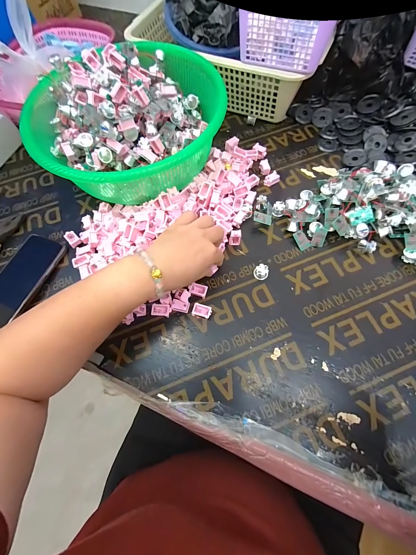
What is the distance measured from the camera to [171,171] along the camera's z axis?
0.420 meters

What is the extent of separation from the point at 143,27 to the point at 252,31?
281 mm

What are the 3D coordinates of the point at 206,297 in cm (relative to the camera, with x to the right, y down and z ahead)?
(-0.3, 3.2, 37.9)

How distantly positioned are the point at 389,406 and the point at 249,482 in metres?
0.213

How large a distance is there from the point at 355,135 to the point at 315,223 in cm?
24.3

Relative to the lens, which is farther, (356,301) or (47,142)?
(47,142)

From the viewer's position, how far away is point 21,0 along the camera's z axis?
17.62 inches

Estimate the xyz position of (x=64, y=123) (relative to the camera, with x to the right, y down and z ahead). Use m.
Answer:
(-0.261, -0.282, 0.432)

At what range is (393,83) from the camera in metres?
0.458

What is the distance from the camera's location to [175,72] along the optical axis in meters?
0.457

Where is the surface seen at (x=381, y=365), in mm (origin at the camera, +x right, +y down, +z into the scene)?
(244, 123, 332)

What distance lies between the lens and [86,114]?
0.382 metres

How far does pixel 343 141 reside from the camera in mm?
484

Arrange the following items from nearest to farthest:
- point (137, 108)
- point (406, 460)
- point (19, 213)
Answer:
point (406, 460) → point (137, 108) → point (19, 213)

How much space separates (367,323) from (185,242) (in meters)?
0.296

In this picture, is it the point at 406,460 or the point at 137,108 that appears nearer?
the point at 406,460

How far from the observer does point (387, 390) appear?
1.050 ft

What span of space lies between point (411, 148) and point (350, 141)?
0.105 m

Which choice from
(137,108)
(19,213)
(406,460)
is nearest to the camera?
(406,460)

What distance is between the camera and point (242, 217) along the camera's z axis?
0.418 m

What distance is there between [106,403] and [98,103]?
1.021 m

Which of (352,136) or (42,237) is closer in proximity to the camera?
(42,237)

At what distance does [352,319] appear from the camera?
35.7 cm
